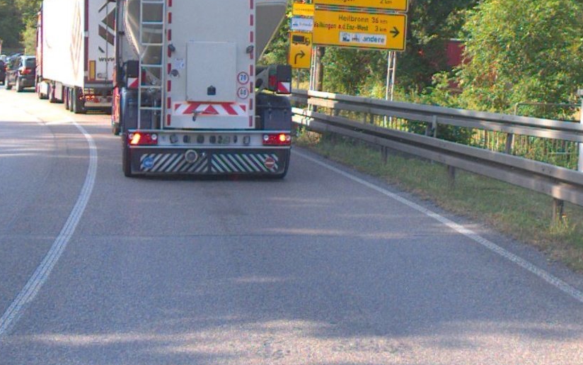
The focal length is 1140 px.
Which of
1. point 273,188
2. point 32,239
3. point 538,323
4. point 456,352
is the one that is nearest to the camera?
point 456,352

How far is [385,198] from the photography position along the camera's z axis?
14911 millimetres

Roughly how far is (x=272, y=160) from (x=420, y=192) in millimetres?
2491

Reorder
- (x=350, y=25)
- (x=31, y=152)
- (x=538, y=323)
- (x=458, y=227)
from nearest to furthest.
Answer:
(x=538, y=323), (x=458, y=227), (x=31, y=152), (x=350, y=25)

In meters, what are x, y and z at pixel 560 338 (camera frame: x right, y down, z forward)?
(1.66, 0.91, 7.13)

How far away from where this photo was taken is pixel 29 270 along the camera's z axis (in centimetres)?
922

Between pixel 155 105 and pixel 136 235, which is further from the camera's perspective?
pixel 155 105

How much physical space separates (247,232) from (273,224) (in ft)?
2.28

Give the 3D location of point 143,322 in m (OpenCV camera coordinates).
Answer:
(-0.93, 0.84, 7.29)

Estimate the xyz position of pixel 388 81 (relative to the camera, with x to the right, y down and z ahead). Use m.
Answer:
(3.15, -3.15, 37.28)

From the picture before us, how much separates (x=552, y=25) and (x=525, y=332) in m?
22.3

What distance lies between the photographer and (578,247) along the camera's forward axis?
34.1ft

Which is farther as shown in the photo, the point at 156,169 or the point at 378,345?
the point at 156,169

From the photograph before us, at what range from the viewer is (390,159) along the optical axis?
21.2m

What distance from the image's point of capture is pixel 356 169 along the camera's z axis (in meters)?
19.2

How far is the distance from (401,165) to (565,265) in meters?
9.84

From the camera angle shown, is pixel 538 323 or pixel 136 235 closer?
pixel 538 323

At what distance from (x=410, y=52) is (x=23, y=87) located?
24760 mm

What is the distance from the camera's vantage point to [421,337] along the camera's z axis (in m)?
7.11

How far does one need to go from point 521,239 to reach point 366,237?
59.1 inches

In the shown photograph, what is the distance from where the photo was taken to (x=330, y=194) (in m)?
15.5

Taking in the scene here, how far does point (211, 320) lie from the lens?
7.44 meters

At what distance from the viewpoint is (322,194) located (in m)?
15.5
